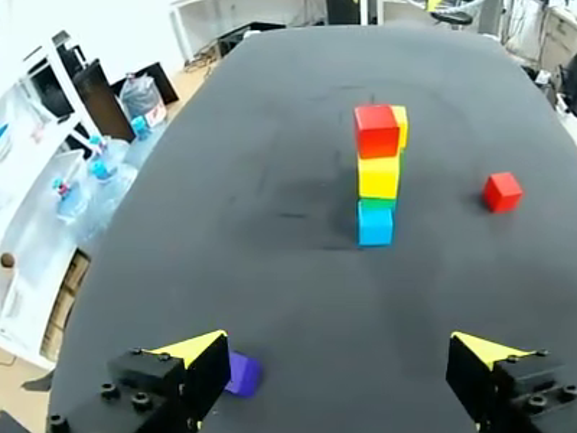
Q1. 43 cm: is the spot at 326,414 farther than that from the camera?
A1. nope

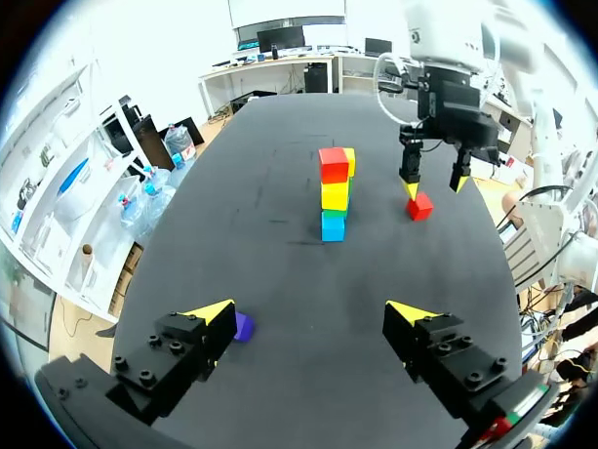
Q2. 38 cm: is the spot at 155,315 farther than that from the camera?
A2. nope

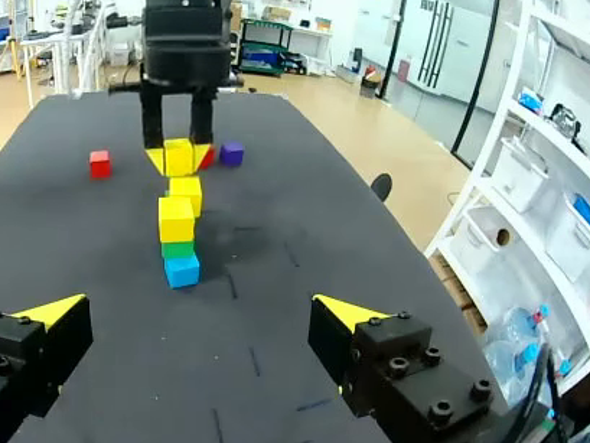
Q3. 190 cm: is the spot at 445,41 farther than that from the camera?
A3. yep

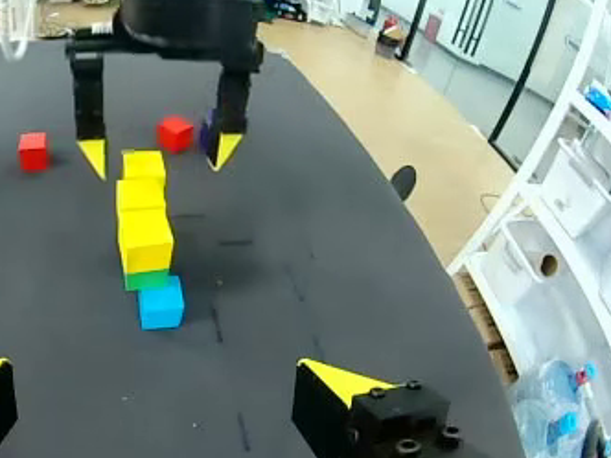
Q4. 50 cm: is the spot at 402,346 farther than that from the camera?
A4. nope

